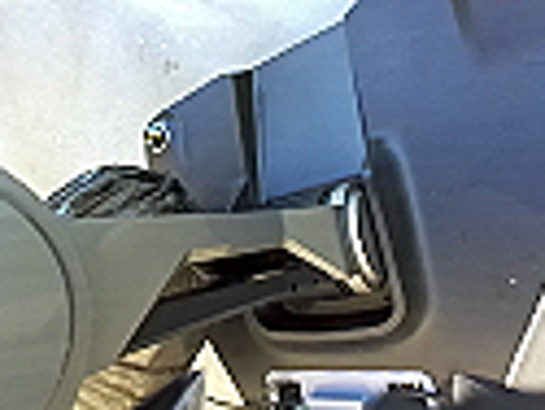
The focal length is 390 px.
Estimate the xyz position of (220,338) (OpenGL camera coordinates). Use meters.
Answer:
(-0.077, -0.196, -0.578)

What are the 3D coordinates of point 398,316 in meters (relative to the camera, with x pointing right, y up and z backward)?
(0.138, -0.122, -0.427)

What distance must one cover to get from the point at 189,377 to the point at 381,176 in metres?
0.369

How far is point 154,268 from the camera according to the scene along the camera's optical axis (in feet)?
0.699

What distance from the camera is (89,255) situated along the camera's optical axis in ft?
0.592

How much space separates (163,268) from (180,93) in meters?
0.885

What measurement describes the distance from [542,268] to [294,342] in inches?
11.27

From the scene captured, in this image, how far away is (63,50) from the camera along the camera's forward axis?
1.298 metres

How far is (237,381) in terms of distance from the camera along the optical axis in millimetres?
575

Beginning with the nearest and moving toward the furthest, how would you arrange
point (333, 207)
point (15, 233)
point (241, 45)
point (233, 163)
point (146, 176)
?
point (15, 233) < point (333, 207) < point (146, 176) < point (233, 163) < point (241, 45)

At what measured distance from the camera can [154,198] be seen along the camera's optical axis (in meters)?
0.451

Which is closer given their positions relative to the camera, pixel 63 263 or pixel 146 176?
pixel 63 263

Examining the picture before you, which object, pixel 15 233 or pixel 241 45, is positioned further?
pixel 241 45

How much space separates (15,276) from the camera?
0.144 m

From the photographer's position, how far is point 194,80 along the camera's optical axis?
3.258 ft

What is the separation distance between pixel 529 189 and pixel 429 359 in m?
0.202

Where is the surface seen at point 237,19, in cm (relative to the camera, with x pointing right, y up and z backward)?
(-8.0, 42.8, -90.6)

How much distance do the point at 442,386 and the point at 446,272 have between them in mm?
117

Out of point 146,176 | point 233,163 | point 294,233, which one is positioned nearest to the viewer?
point 294,233

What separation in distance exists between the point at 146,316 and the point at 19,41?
64.79 inches

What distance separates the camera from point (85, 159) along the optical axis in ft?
4.162

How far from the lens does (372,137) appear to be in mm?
453

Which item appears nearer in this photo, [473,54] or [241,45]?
[473,54]
